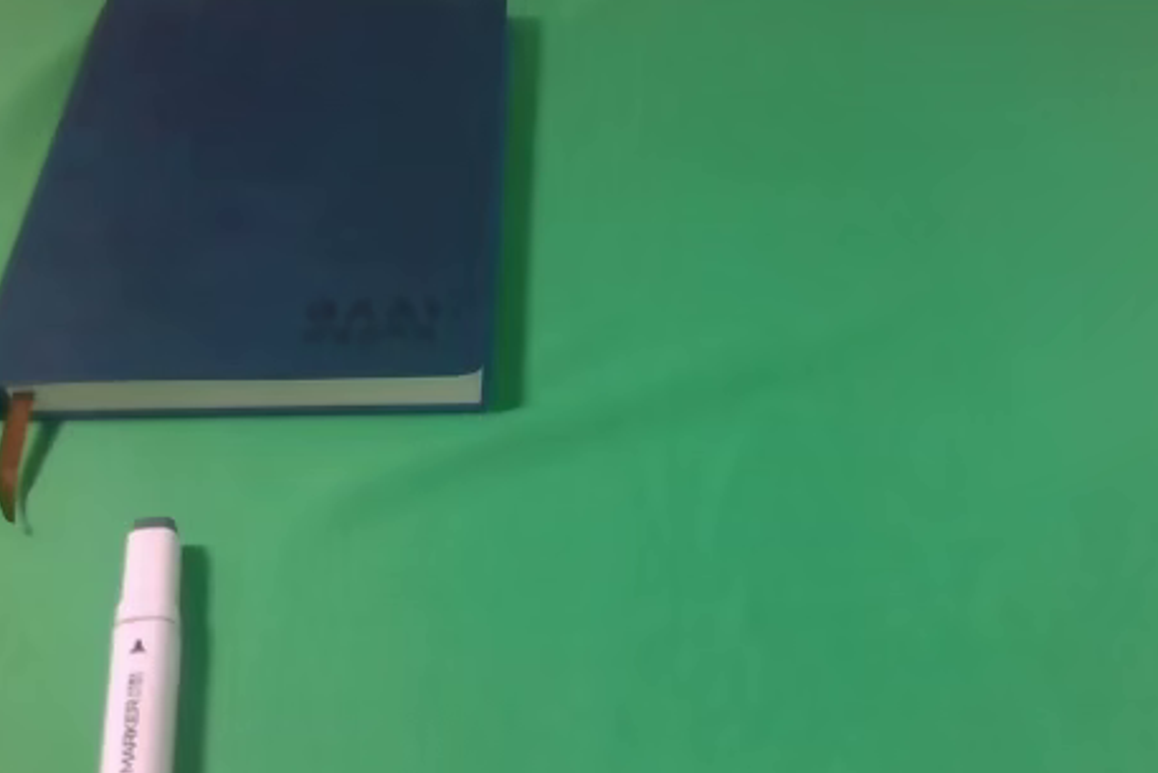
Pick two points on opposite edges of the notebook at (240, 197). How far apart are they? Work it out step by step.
Actual size ≈ 15.6 cm
Endpoints: (30, 201), (499, 193)
Size in pixels = √((499 − 30)² + (201 − 193)²) = 469 px
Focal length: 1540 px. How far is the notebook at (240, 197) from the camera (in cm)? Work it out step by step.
Depth = focal length × actual size / size in pixels = 1540 × 15.6 / 469 = 51.2 cm
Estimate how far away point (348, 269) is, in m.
0.501
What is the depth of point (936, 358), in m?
0.505
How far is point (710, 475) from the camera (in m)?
0.471
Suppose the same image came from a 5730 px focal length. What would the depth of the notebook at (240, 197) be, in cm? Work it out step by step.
Depth = focal length × actual size / size in pixels = 5730 × 15.6 / 469 = 190.6 cm
